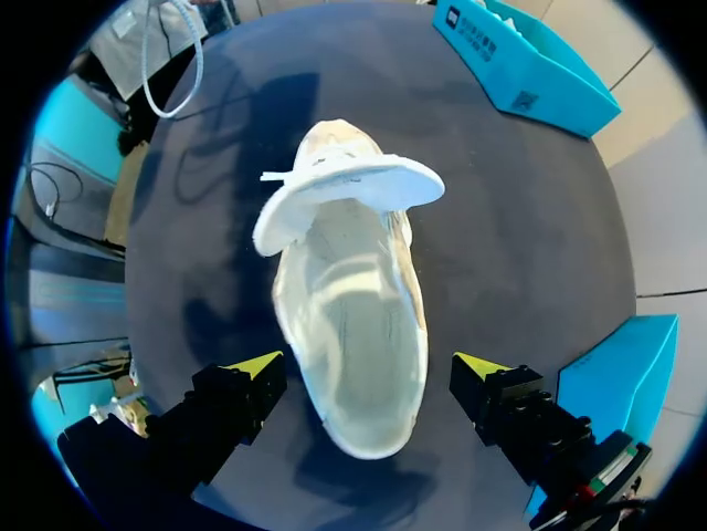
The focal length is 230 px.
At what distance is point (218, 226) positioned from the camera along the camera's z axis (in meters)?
0.234

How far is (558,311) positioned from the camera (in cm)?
23.5

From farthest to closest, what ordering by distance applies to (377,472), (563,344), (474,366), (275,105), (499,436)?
1. (275,105)
2. (563,344)
3. (377,472)
4. (474,366)
5. (499,436)

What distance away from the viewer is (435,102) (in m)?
0.263

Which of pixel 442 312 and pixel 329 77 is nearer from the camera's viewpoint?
pixel 442 312

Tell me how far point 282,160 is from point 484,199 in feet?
0.815

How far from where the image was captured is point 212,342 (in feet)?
0.717

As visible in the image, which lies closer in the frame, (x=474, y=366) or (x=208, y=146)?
(x=474, y=366)

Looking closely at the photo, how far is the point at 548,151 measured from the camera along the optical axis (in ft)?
0.867

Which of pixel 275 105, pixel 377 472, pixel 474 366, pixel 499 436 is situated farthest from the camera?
pixel 275 105

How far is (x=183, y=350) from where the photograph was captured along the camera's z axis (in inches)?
8.46

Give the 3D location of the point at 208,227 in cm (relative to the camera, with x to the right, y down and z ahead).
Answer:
(-19.9, -5.5, 23.3)

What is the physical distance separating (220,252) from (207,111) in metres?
0.280

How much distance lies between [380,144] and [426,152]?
0.188 ft

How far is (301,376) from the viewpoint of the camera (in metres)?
0.220

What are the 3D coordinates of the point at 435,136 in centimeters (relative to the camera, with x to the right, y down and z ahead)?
(8.6, -17.4, 25.5)

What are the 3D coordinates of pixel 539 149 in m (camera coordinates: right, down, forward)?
(0.277, -0.198, 0.263)

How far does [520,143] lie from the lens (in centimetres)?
26.2

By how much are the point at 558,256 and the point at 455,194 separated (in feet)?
0.575

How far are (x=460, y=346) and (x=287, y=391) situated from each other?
19.1cm

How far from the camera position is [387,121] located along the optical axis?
0.255 m

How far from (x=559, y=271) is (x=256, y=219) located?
1.286 ft

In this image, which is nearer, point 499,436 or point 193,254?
point 499,436
